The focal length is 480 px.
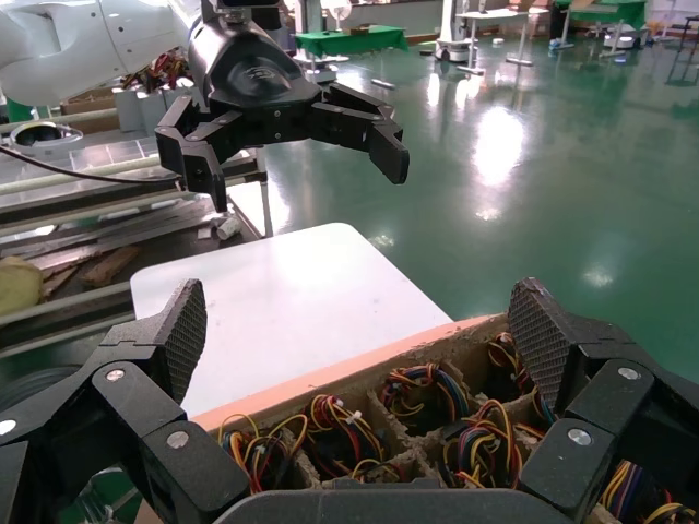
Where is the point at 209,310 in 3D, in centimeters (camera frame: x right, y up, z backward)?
(-29.5, -10.2, -98.3)

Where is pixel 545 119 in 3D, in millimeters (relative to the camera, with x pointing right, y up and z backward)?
(1605, 1172, -4006)

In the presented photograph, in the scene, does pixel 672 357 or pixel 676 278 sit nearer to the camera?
pixel 672 357

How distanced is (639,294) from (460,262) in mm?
742

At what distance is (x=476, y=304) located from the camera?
2.009 metres

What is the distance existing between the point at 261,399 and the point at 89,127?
59.38 inches

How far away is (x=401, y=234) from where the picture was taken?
248.6 cm

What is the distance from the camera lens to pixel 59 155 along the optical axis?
53.75 inches

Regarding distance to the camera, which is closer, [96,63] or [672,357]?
[96,63]

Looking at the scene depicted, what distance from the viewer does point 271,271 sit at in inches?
43.44

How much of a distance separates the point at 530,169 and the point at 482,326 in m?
2.892

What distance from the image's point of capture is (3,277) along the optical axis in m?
1.308

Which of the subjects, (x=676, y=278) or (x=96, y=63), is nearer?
(x=96, y=63)

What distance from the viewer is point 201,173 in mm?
257

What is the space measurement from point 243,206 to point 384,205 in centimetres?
108.8

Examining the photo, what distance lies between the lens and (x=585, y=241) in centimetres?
241.0

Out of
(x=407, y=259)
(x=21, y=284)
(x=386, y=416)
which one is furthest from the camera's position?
(x=407, y=259)

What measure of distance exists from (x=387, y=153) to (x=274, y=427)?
272 millimetres

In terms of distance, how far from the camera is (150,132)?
5.260 feet

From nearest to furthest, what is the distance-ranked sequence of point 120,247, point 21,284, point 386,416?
1. point 386,416
2. point 21,284
3. point 120,247

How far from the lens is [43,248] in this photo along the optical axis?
167.4cm

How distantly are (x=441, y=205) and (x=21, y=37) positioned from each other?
2424 mm

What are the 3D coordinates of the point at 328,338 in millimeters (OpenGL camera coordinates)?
(-42, -148, -912)
